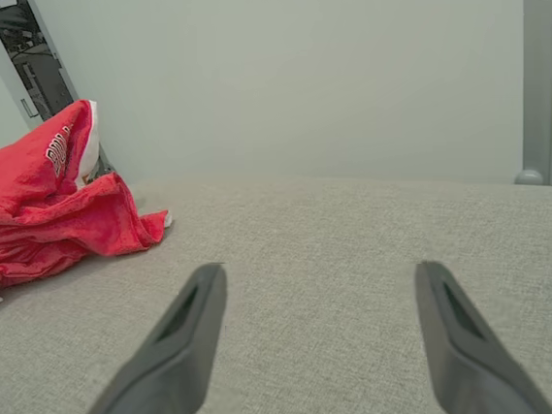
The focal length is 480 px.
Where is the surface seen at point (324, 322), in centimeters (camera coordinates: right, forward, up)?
(3.1, 29.9, -7.3)

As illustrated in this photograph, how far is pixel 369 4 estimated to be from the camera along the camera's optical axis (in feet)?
2.239

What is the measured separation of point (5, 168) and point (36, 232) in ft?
0.245

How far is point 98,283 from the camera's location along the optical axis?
0.424 metres

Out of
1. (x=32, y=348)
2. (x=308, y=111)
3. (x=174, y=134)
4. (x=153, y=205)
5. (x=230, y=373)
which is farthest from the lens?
(x=174, y=134)

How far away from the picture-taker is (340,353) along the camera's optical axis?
273 mm

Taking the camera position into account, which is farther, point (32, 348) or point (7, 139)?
point (7, 139)

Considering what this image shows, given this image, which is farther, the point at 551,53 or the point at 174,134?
the point at 174,134

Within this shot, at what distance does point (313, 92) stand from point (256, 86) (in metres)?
0.115

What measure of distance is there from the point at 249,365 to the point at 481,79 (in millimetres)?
537

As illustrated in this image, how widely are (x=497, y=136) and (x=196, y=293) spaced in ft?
2.205

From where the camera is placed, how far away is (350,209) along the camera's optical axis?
43.0 centimetres

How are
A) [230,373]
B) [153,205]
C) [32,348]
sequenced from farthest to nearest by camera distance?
[153,205]
[32,348]
[230,373]

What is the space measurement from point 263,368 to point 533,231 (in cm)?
21.3

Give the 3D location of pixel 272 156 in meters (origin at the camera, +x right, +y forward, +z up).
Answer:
(-0.004, 0.923, 0.095)

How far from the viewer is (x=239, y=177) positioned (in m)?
0.594

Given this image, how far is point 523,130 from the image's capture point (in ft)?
2.124

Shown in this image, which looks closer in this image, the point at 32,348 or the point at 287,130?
the point at 32,348

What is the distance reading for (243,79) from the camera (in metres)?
0.868

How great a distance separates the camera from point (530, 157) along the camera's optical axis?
2.169 ft

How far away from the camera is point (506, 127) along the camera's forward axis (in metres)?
0.658

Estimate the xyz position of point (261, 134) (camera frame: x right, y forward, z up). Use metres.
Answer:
(-0.024, 0.909, 0.135)

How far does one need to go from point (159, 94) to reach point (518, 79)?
2.221ft
